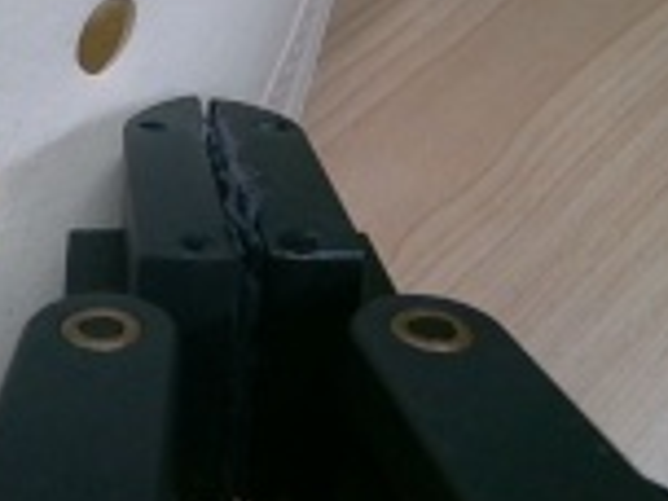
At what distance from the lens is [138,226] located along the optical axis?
0.084 metres

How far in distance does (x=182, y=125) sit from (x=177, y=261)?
1.25 inches

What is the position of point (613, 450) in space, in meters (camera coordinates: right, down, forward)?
(0.017, 0.012, 0.067)

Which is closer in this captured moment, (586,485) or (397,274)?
(586,485)

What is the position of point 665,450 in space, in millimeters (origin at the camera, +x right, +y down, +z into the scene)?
(56, 34, 187)

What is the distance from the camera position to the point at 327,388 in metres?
0.086

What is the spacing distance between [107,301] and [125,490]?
0.072 feet

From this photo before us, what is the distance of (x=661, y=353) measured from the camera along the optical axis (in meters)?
0.192

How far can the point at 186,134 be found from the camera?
0.341 feet

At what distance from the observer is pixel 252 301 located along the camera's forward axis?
0.084 metres

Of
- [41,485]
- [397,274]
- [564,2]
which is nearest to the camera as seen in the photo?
[41,485]

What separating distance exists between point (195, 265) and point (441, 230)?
0.345 ft

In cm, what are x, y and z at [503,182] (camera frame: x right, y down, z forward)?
(3.0, -1.3, 18.9)

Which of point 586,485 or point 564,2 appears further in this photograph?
point 564,2

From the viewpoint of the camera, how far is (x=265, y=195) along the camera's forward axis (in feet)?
0.298

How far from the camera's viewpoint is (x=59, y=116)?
4.61 inches

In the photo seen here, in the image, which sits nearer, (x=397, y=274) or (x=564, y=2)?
(x=397, y=274)

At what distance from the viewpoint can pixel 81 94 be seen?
119mm

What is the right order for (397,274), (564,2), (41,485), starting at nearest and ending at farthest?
(41,485)
(397,274)
(564,2)

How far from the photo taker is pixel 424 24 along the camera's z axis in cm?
19.1

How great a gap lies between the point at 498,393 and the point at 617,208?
132mm
